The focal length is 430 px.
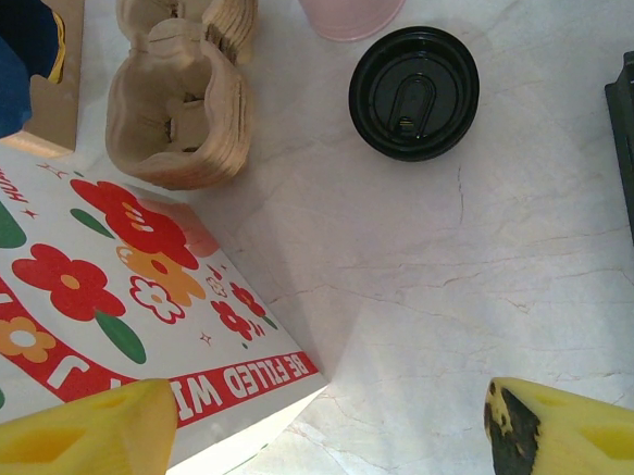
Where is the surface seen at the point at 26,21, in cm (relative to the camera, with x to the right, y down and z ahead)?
(-30.8, -23.0, 45.5)

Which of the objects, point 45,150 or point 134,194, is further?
point 45,150

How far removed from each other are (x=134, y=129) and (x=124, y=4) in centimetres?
10.6

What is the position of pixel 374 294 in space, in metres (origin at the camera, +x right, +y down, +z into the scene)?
(0.044, 0.043, 0.327)

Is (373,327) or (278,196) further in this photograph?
(278,196)

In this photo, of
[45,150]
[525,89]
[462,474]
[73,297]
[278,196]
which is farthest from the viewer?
[45,150]

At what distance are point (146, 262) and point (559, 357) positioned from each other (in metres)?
0.27

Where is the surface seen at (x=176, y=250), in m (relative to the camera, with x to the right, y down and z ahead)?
(-0.095, 0.009, 0.292)

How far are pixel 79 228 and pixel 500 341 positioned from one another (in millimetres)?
270

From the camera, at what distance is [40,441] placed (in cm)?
7.1

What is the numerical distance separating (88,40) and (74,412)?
52.6 centimetres

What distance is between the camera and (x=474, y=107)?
0.29 metres

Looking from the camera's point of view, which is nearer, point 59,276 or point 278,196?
point 59,276

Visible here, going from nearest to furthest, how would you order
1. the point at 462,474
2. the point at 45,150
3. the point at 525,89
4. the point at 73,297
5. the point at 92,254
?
1. the point at 73,297
2. the point at 92,254
3. the point at 462,474
4. the point at 525,89
5. the point at 45,150

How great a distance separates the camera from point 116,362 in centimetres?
16.0

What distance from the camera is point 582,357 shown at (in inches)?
10.78

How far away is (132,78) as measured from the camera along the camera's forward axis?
342 mm

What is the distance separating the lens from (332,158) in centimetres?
35.8

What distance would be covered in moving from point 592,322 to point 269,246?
0.24 m

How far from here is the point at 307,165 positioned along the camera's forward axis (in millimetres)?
364

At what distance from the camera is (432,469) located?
0.29 metres

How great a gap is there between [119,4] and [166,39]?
0.07 m

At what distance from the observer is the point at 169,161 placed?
1.024ft
